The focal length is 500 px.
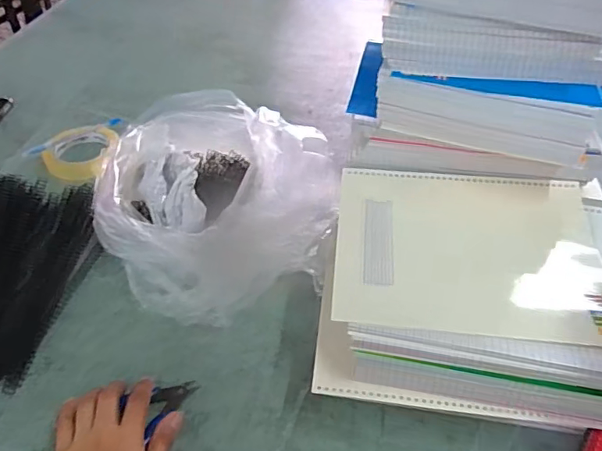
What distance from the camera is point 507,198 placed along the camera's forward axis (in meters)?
0.602

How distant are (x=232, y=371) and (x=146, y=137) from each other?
1.070ft

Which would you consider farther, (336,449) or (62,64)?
(62,64)

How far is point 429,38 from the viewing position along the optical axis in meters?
0.477

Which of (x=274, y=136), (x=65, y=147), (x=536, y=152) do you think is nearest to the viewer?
(x=536, y=152)

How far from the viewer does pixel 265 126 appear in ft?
2.065

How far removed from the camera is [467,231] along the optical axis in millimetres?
622

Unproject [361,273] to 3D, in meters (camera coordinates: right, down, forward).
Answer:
(0.055, 0.044, 0.459)

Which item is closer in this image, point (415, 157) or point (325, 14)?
point (415, 157)

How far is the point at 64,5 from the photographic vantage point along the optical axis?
1.080 meters

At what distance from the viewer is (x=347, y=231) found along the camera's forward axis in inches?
19.19

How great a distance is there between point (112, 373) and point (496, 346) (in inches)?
14.36

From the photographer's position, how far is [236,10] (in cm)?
121.1

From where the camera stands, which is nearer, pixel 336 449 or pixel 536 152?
pixel 336 449

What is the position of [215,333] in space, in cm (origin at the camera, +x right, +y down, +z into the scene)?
(-9.1, 11.6, 53.8)

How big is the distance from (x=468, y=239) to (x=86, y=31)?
0.847 meters

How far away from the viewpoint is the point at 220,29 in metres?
1.127

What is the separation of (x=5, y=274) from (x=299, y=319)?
33.3 centimetres

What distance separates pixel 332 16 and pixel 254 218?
85.3cm

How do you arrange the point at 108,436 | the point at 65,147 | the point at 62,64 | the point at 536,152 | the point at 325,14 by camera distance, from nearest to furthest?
the point at 108,436
the point at 536,152
the point at 65,147
the point at 62,64
the point at 325,14

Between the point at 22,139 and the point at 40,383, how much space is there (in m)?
0.452

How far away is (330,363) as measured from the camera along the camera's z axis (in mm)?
456

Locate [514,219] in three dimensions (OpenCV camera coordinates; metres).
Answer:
(0.256, -0.007, 0.599)
